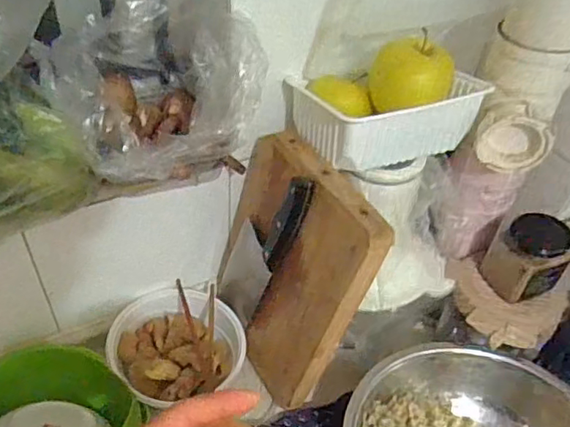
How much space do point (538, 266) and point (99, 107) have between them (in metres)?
0.492

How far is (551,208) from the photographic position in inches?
27.69

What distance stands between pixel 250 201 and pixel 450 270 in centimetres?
26.0

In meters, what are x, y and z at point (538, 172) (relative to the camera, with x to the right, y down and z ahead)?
(0.279, -0.041, 0.696)

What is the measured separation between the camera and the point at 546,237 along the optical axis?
643 mm

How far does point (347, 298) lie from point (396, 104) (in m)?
0.197

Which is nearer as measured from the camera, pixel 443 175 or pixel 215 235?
pixel 443 175

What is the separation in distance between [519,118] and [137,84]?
0.406 meters

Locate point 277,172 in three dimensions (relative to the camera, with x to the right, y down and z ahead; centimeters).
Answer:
(-1.3, -4.2, 60.3)

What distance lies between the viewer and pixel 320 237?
21.89 inches

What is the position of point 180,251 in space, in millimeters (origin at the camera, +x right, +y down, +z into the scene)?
(-149, 54, 745)

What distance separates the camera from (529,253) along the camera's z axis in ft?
2.129

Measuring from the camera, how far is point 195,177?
621 mm

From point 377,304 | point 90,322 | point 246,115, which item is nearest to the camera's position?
point 246,115

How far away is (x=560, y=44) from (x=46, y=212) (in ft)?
1.640

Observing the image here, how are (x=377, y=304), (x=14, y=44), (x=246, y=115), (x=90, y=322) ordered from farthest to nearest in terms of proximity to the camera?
(x=90, y=322) > (x=377, y=304) > (x=246, y=115) > (x=14, y=44)

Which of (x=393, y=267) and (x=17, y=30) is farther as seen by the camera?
(x=393, y=267)

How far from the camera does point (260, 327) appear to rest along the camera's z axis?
2.162ft

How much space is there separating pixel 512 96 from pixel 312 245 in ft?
0.791

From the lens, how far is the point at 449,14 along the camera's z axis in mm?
623

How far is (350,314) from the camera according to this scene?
0.560 meters

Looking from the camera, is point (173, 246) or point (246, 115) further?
point (173, 246)

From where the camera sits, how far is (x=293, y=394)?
0.636m
